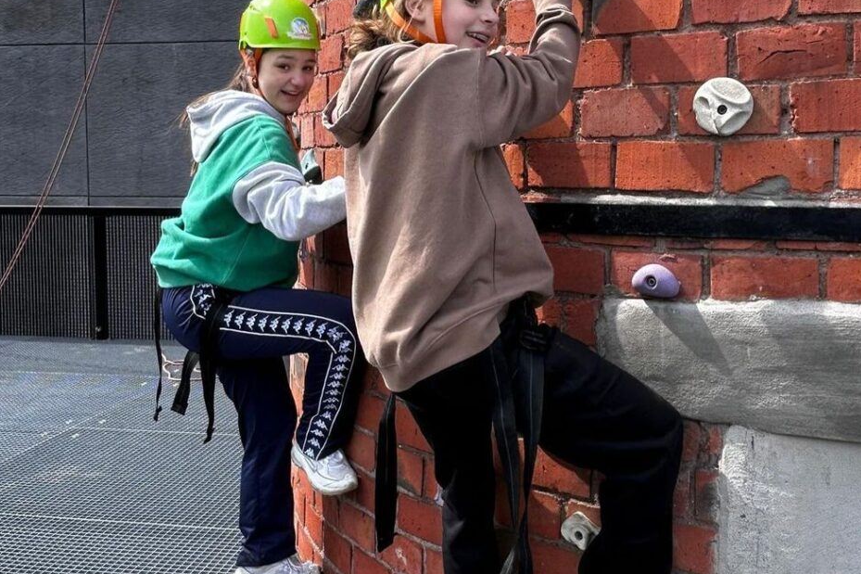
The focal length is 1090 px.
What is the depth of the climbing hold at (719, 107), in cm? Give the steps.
Endpoints: (692, 107), (754, 107)
Real size ≈ 11.9 cm
Apparent size = 754 - 692 = 62 px
Distance = focal length · real size / apparent size = 1090 · 11.9 / 62 = 209.2 cm
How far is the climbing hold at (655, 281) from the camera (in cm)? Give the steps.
Endpoints: (631, 282), (680, 282)
Real size ≈ 9.8 cm
Apparent size = 680 - 631 = 49 px
Distance = focal length · real size / apparent size = 1090 · 9.8 / 49 = 218.0 cm
